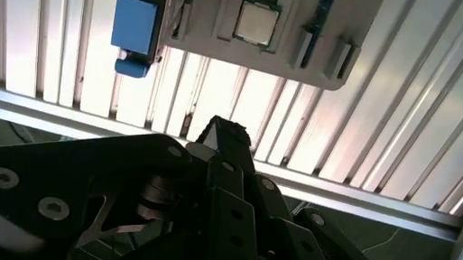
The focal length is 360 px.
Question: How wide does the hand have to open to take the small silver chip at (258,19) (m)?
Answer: about 0.032 meters

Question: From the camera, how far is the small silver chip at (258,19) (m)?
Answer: about 0.315 meters

